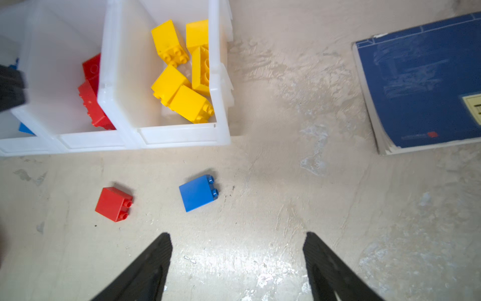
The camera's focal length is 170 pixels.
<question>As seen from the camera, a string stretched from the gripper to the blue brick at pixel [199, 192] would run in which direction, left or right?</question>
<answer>Left</answer>
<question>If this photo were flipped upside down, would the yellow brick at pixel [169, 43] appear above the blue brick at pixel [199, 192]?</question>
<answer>No</answer>
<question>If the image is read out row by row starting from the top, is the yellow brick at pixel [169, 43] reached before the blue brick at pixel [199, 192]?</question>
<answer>Yes</answer>
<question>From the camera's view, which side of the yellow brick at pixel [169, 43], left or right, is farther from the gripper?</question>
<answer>Left</answer>
